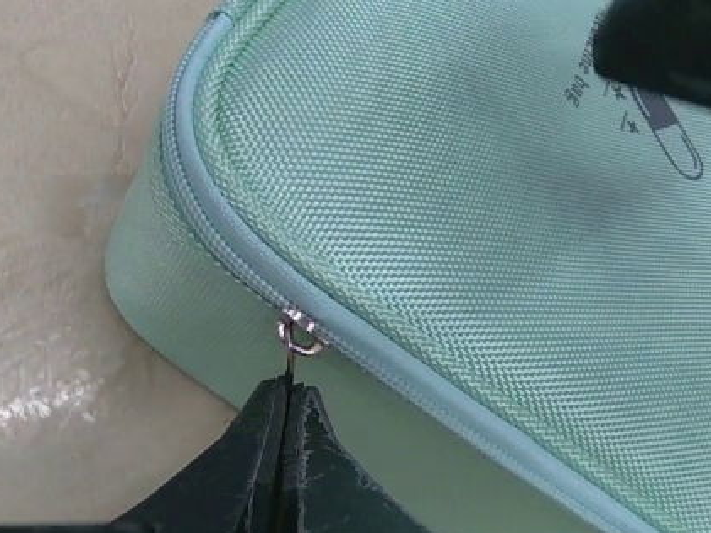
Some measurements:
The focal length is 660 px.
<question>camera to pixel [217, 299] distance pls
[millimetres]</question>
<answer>154mm from the camera.</answer>
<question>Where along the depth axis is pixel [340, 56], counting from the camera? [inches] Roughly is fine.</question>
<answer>Its depth is about 6in.</answer>
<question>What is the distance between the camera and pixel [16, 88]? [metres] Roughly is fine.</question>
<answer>That's 0.21m.</answer>
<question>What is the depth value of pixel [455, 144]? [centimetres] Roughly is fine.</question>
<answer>It's about 17cm away.</answer>
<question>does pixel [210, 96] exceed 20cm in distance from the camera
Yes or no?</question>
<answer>no</answer>
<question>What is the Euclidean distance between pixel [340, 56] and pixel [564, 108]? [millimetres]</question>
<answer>roughly 70mm</answer>
